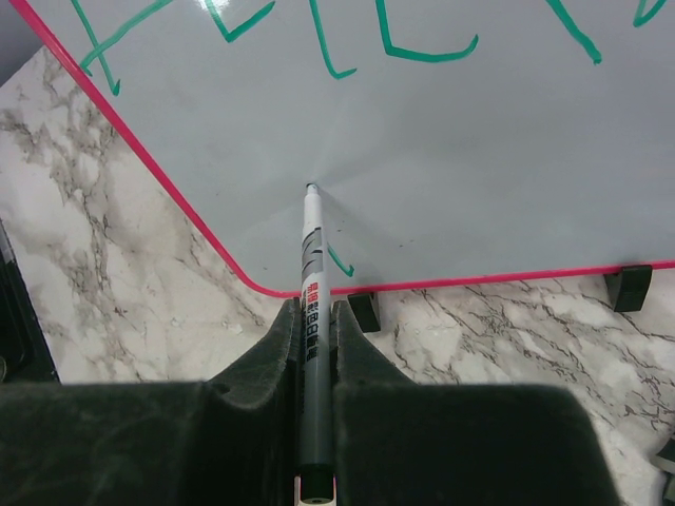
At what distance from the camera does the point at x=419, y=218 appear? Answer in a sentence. The point at x=419, y=218 has a depth from the camera of 8.0 inches.
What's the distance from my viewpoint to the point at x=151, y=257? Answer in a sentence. From the lens, the point at x=151, y=257 is about 13.5 inches away.
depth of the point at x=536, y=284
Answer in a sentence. The depth of the point at x=536, y=284 is 9.6 inches.
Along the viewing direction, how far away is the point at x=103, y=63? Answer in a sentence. The point at x=103, y=63 lies at roughly 6.1 inches from the camera.
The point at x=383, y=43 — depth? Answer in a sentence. The distance from the camera to the point at x=383, y=43 is 5.4 inches.
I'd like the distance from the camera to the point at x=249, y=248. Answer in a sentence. Looking through the camera, the point at x=249, y=248 is about 9.2 inches away.
